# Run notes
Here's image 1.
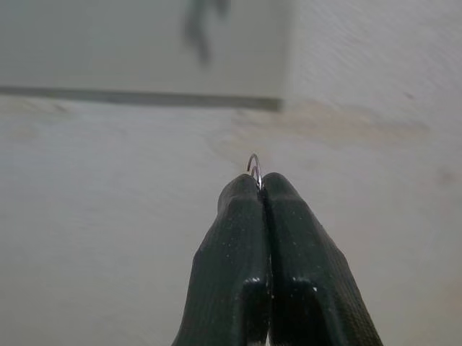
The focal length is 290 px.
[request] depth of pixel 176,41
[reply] In this image, the depth of pixel 176,41 is roughly 22.4 cm.
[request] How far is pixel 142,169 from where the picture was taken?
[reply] Pixel 142,169 sits 27.8 cm from the camera.
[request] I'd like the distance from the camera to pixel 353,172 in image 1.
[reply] Pixel 353,172 in image 1 has a depth from the camera of 25.9 cm.
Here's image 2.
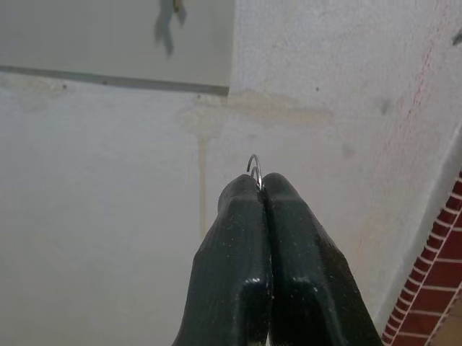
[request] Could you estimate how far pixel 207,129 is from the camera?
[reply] The depth at pixel 207,129 is 34.9 cm.
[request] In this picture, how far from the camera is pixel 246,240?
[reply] From where the picture was taken, pixel 246,240 is about 6.2 cm away.
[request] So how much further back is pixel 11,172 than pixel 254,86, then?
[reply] The depth gap between pixel 254,86 and the farther pixel 11,172 is 8.9 cm.
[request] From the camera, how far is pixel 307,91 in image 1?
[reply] Pixel 307,91 in image 1 has a depth from the camera of 23.3 cm.
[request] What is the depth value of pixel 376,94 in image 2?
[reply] Looking through the camera, pixel 376,94 in image 2 is about 30.7 cm away.
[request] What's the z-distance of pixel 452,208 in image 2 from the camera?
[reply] Pixel 452,208 in image 2 has a depth from the camera of 33.4 cm.
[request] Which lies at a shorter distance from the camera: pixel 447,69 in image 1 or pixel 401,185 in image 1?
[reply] Weighing pixel 447,69 in image 1 against pixel 401,185 in image 1 for camera distance, the nearer is pixel 447,69 in image 1.
